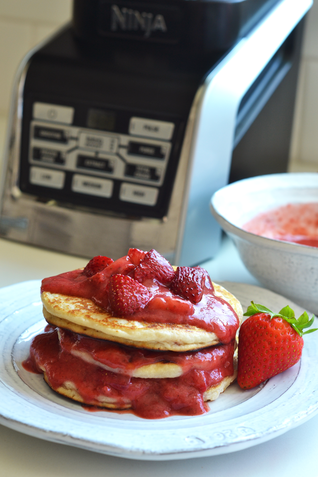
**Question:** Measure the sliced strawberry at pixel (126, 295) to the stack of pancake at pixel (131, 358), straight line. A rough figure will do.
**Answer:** 35 mm

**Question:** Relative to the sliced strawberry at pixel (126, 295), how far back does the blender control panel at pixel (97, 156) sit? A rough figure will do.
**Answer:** 190 mm

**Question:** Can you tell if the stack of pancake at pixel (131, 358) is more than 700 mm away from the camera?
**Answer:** no

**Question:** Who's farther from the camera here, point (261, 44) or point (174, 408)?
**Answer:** point (261, 44)

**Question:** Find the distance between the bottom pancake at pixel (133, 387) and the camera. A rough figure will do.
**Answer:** 441 mm

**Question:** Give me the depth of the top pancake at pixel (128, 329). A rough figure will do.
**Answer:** 429 mm

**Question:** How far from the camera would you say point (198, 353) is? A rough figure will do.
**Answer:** 452 mm

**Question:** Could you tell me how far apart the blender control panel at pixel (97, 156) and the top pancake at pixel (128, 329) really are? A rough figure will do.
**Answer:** 230 mm

